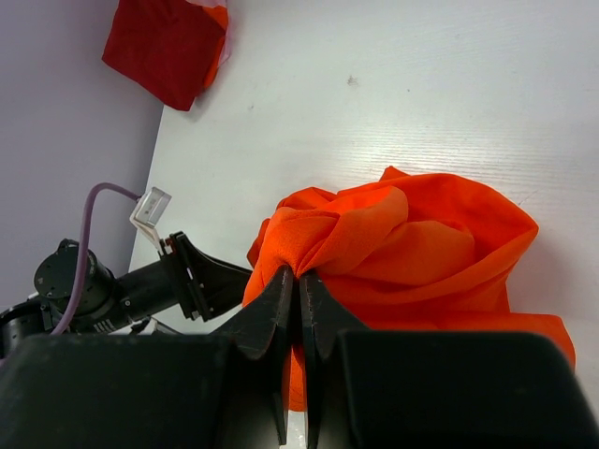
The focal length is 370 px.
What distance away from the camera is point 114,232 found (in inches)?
31.47

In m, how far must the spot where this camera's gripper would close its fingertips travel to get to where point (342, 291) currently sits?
0.02

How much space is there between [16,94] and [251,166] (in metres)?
0.44

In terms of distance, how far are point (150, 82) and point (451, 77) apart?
51.8 cm

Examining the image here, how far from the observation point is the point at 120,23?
0.64m

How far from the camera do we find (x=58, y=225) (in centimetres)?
71.6

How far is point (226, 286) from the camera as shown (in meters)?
0.43

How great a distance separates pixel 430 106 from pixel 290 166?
21.4cm

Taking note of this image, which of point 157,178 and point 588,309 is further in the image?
point 157,178

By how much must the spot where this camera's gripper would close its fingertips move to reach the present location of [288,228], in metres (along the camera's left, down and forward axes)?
(0.003, -0.018, 0.001)

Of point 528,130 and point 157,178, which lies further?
point 157,178

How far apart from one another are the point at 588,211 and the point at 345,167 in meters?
0.27

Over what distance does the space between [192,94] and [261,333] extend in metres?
0.69

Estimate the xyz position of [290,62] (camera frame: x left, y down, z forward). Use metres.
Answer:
(0.009, -0.257, 0.588)

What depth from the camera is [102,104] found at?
2.452 ft

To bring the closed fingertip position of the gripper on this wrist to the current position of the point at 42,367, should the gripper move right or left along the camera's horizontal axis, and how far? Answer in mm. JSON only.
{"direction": "left", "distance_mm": 23}

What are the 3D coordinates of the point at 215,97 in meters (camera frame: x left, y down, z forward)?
(0.152, -0.237, 0.695)

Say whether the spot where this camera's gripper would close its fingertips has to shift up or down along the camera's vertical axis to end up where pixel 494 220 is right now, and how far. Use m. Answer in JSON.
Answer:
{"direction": "up", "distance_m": 0.023}

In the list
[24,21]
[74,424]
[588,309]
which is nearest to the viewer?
[74,424]

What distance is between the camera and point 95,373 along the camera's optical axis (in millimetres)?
32

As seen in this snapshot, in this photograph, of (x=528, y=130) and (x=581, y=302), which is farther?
(x=528, y=130)

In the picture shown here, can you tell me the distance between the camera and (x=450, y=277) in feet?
0.69

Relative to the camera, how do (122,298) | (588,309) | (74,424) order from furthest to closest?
(122,298)
(588,309)
(74,424)

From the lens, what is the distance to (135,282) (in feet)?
1.34

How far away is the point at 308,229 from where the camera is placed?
14.8 centimetres

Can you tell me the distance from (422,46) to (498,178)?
0.19 meters

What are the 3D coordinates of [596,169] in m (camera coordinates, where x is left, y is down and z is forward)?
(-0.271, -0.048, 0.329)
